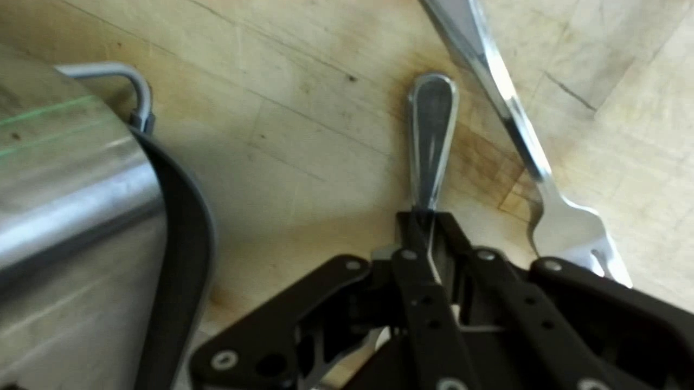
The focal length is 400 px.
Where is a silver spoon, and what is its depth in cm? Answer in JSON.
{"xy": [432, 124], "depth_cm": 15.5}
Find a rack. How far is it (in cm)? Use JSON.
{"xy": [81, 189], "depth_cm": 10.2}
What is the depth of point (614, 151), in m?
0.149
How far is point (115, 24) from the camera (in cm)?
17.0
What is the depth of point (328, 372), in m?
0.110
